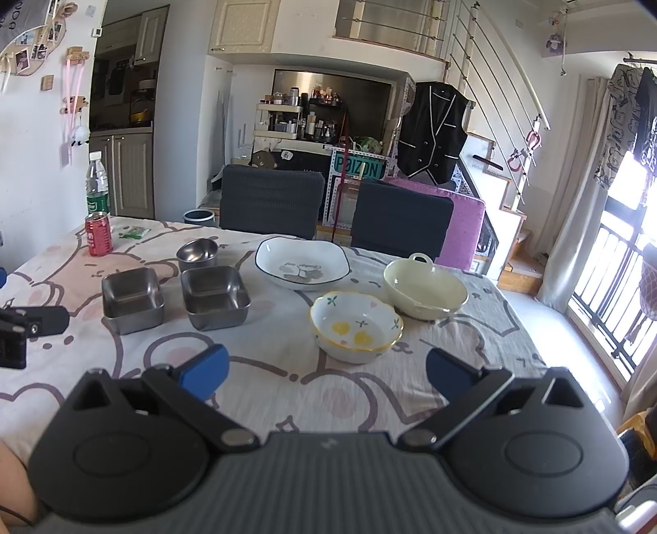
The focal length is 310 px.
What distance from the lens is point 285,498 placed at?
0.133 ft

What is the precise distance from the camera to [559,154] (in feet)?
7.182

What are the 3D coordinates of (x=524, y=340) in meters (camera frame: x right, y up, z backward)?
(0.418, -0.131, -0.547)

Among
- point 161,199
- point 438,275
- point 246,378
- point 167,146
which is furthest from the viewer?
point 161,199

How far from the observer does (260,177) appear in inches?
42.57

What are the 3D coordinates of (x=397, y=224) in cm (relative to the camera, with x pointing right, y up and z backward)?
(28.0, 21.9, -120.5)

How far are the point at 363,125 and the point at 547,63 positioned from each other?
203.4 centimetres

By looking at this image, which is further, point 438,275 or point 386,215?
point 386,215

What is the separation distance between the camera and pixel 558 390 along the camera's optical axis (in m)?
0.070

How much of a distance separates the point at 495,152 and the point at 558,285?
1363mm

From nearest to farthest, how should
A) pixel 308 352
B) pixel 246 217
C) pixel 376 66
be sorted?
pixel 308 352 → pixel 246 217 → pixel 376 66

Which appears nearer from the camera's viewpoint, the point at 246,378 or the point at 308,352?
the point at 246,378

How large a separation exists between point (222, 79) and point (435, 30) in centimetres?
172.1

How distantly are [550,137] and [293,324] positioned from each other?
3.088 m

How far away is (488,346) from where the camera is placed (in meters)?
0.521

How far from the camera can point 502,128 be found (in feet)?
5.957

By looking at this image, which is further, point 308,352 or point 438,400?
point 308,352

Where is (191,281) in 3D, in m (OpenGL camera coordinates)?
(-0.249, -0.004, -0.519)

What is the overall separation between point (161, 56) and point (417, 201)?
2255 mm

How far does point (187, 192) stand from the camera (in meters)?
2.237

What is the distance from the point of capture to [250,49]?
1.652 metres

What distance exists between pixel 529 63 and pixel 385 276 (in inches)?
114.76

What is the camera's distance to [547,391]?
65 mm
